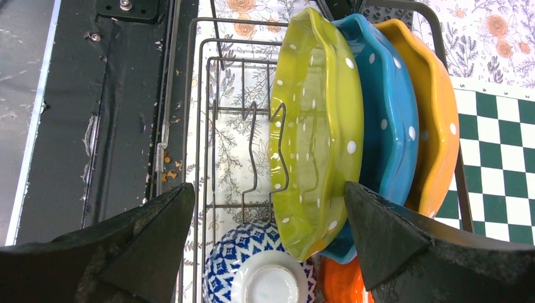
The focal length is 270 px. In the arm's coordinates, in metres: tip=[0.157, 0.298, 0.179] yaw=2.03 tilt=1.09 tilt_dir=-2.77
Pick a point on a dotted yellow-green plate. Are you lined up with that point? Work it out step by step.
Dotted yellow-green plate: pixel (333, 113)
Where the gripper would land if lowered vertically: (247, 201)
Gap right in the image ≈ 0.029 m
Gap up in the image ≈ 0.035 m
Image right, in the arm's axes = (cos(yaw), sin(yaw)) = (cos(2.03), sin(2.03)) = (-0.443, 0.896)
Image up, in the arm's axes = (-sin(yaw), cos(yaw)) = (-0.896, -0.443)
Move = gap right × image right + gap up × image up = 0.029 × (-0.443, 0.896) + 0.035 × (-0.896, -0.443) = (-0.044, 0.010) m
Target = tip + move = (0.157, 0.298) + (-0.044, 0.010) = (0.113, 0.308) m
Distance to move = √((-0.044)² + 0.010²) = 0.045 m
Lined up (within 0.02 m)? 0.045 ≥ 0.02, so no
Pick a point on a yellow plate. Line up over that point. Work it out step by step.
Yellow plate: pixel (429, 77)
Where the gripper would land if lowered vertically: (247, 201)
Gap right in the image ≈ 0.093 m
Gap up in the image ≈ 0.063 m
Image right, in the arm's axes = (cos(yaw), sin(yaw)) = (cos(2.03), sin(2.03)) = (-0.443, 0.896)
Image up, in the arm's axes = (-sin(yaw), cos(yaw)) = (-0.896, -0.443)
Move = gap right × image right + gap up × image up = 0.093 × (-0.443, 0.896) + 0.063 × (-0.896, -0.443) = (-0.098, 0.055) m
Target = tip + move = (0.157, 0.298) + (-0.098, 0.055) = (0.059, 0.353) m
Distance to move = √((-0.098)² + 0.055²) = 0.112 m
Lined up to begin with (within 0.02 m)? 0.112 ≥ 0.02, so no
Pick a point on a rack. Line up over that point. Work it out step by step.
Rack: pixel (253, 110)
Where the gripper would land if lowered vertically: (247, 201)
Gap right in the image ≈ 0.006 m
Gap up in the image ≈ 0.111 m
Image right, in the arm's axes = (cos(yaw), sin(yaw)) = (cos(2.03), sin(2.03)) = (-0.443, 0.896)
Image up, in the arm's axes = (-sin(yaw), cos(yaw)) = (-0.896, -0.443)
Move = gap right × image right + gap up × image up = 0.006 × (-0.443, 0.896) + 0.111 × (-0.896, -0.443) = (-0.102, -0.044) m
Target = tip + move = (0.157, 0.298) + (-0.102, -0.044) = (0.055, 0.254) m
Distance to move = √((-0.102)² + (-0.044)²) = 0.111 m
Lined up to begin with (within 0.02 m)? 0.111 ≥ 0.02, so no
